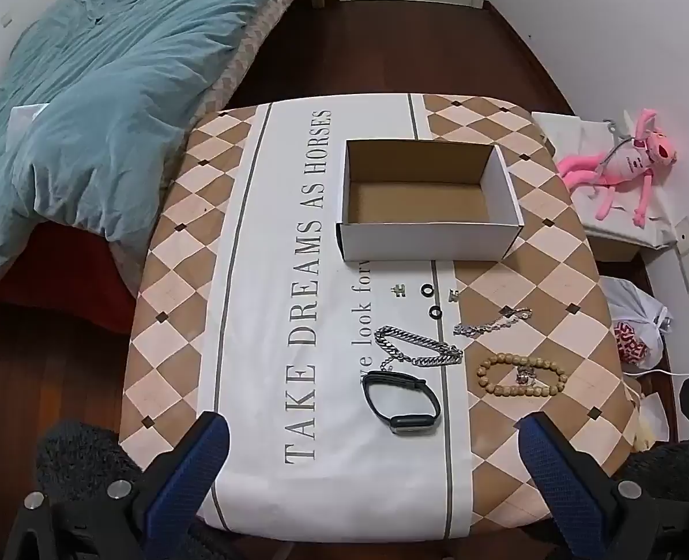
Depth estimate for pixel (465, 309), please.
0.351 meters.
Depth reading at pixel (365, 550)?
0.580 meters.
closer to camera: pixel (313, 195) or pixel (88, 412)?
Pixel (313, 195).
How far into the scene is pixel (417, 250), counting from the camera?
0.362 meters.
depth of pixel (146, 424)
0.316 meters.
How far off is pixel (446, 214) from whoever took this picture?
0.405 meters.
